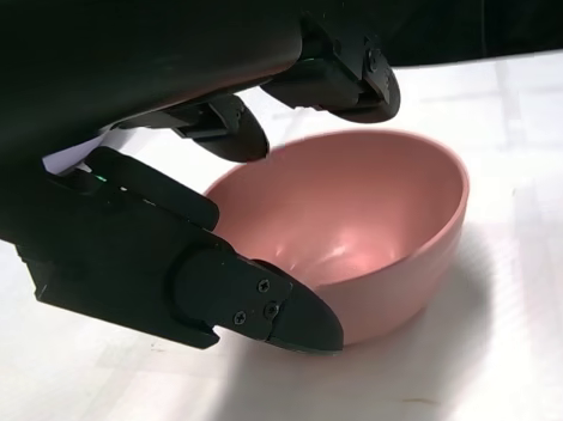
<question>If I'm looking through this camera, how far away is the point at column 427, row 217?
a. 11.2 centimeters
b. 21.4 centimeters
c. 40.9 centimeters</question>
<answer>b</answer>
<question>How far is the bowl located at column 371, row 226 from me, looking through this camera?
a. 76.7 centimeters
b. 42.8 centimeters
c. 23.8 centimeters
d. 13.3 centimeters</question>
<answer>c</answer>
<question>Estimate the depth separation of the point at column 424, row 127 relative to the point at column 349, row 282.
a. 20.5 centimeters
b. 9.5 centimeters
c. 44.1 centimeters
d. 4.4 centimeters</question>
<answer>a</answer>
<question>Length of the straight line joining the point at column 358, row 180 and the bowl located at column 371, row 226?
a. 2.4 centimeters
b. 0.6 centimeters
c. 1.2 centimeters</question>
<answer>a</answer>
